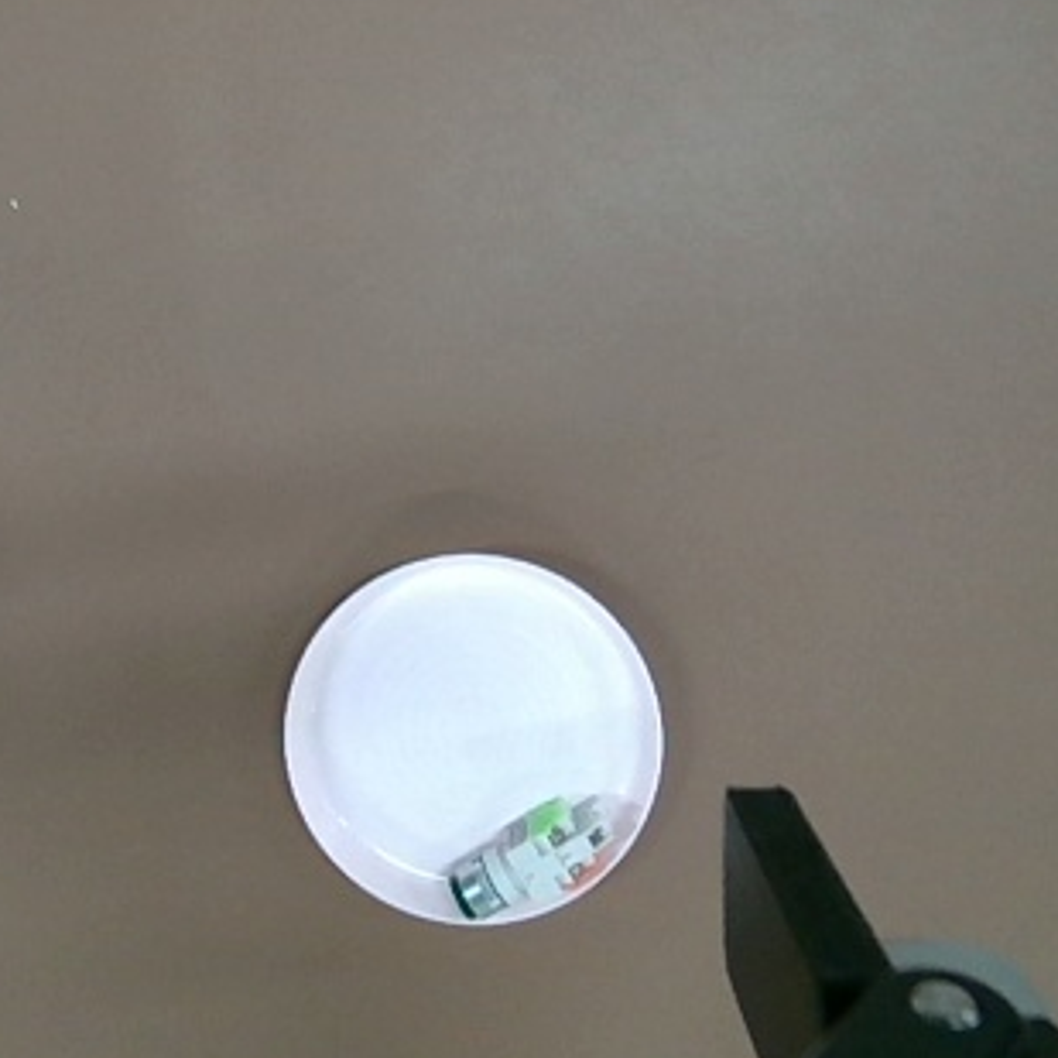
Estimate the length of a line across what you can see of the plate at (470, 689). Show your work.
Physical span ≈ 18.4 cm
Edge pixels: (285, 739), (662, 739)
Apparent span = 662 - 285 = 377 px
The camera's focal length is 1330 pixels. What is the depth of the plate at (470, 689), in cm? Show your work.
Depth = focal length · physical span / apparent span = 1330 · 18.4 / 377 = 64.9 cm
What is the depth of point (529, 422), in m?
0.652
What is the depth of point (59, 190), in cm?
66.3
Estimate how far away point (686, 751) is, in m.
0.653
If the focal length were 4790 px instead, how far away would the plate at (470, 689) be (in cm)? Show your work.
Depth = focal length · physical span / apparent span = 4790 · 18.4 / 377 = 233.8 cm
